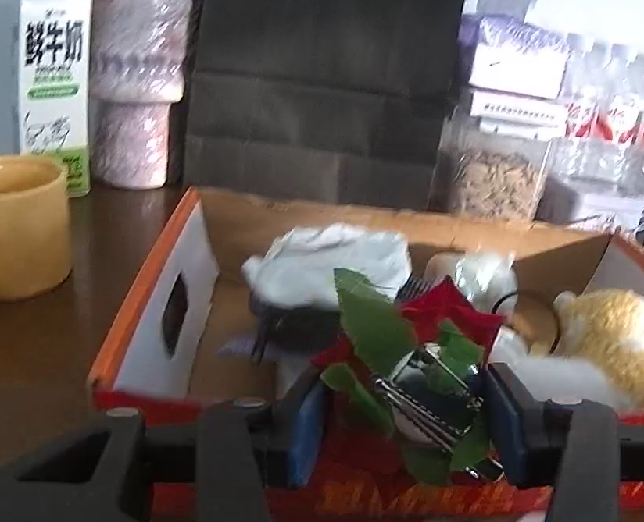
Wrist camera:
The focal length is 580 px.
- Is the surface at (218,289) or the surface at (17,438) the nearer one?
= surface at (17,438)
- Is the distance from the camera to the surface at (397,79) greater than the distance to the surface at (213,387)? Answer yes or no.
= yes
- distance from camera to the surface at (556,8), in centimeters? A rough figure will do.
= 61
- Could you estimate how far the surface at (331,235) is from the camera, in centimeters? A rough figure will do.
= 30
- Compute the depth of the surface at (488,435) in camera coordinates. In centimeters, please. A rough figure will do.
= 12
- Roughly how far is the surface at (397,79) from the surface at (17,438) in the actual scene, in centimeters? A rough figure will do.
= 45
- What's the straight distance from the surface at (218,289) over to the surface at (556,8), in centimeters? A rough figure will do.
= 51
